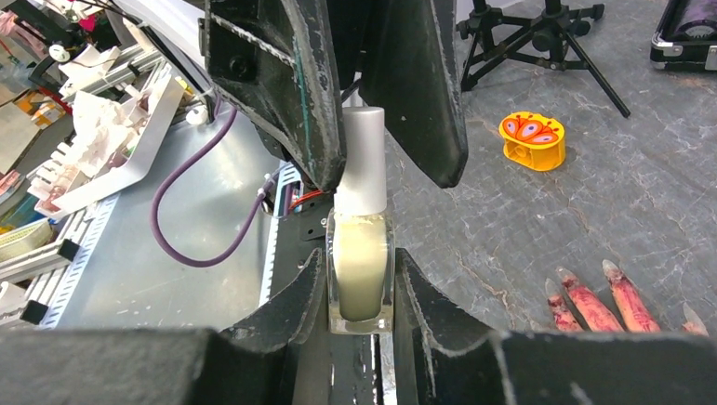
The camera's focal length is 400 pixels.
Estimate how far from the lens the spot at pixel (x=414, y=29) is.
about 5.1 inches

Now find how far the spot at pixel (x=322, y=117) is from the spot at pixel (x=241, y=72).
about 2.5 inches

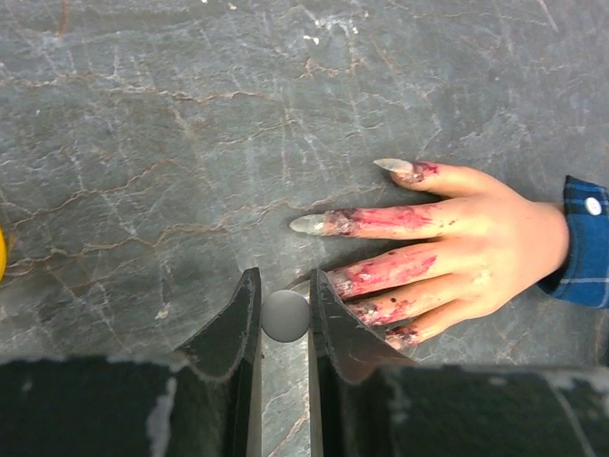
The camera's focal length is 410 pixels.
Estimate how far from the lens the spot at pixel (x=549, y=257) is.
about 9.9 inches

Now find how far the spot at pixel (x=261, y=100) is from the spot at pixel (x=287, y=64).
about 1.0 inches

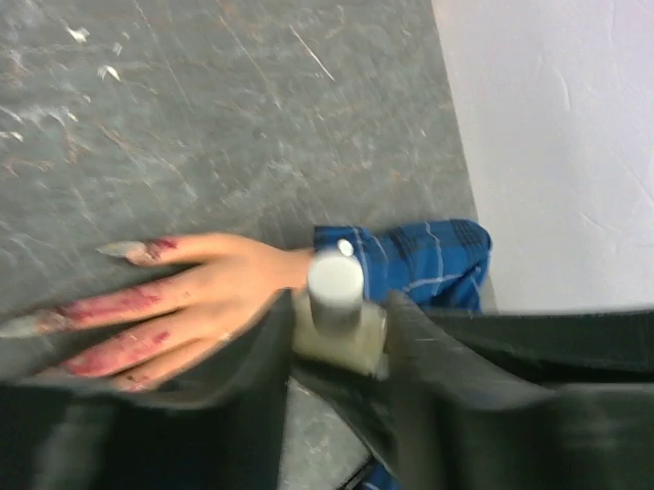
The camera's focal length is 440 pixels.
Estimate how far from the lens the spot at pixel (x=20, y=314) is.
about 8.6 inches

Now find how far the spot at pixel (x=440, y=72) is from the spot at pixel (x=348, y=371).
about 26.3 inches

